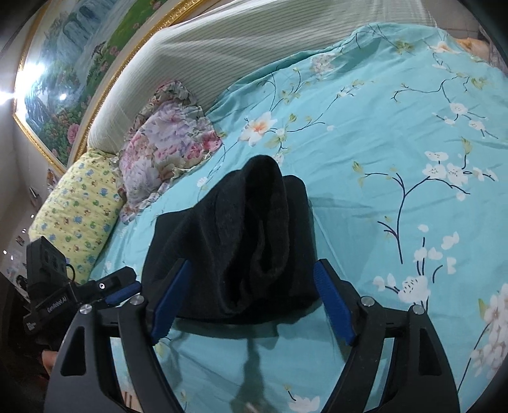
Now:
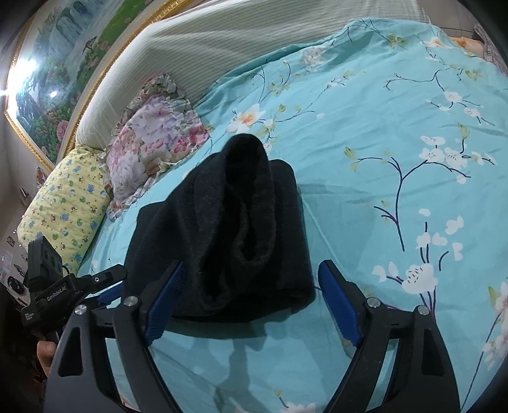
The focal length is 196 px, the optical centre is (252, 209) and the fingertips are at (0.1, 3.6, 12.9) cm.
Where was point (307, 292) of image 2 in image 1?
[315, 299]
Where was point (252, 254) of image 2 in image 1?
[268, 267]
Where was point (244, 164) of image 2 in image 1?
[260, 182]
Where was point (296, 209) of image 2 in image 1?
[306, 223]
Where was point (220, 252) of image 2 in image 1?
[240, 264]
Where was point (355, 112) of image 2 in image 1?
[364, 125]
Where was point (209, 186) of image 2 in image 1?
[230, 205]
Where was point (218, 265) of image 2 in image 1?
[238, 275]
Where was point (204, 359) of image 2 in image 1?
[220, 358]
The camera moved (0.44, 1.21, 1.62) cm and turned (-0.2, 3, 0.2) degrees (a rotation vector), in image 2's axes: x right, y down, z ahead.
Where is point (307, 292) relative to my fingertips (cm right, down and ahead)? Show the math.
Same point in image 1: (315, 299)
Lens distortion: too large to triangulate
Depth ≈ 12.0 cm
Right of the camera ≈ 3.8 cm
Down from the camera ≈ 5.6 cm
From the fingertips = (right, down, depth) − fingertips = (3.8, 5.6, 12.0) − (0.1, 3.6, 12.9) = (3.7, 2.0, -0.9) cm
Between the fingers? maybe
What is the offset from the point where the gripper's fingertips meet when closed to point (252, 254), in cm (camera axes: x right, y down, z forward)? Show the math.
Same point in image 1: (268, 267)
Lens distortion: too large to triangulate
Depth ≈ 11.3 cm
Right of the camera = (x − centre x) × depth / focal length = (252 − 252) × 11.3 / 196 = 0.0 cm
Down from the camera = (y − centre y) × depth / focal length = (254 − 209) × 11.3 / 196 = 2.6 cm
From the fingertips = (right, down, depth) − fingertips = (0.0, 2.6, 11.3) − (0.1, 3.6, 12.9) = (-0.1, -1.0, -1.6) cm
Between the fingers? maybe
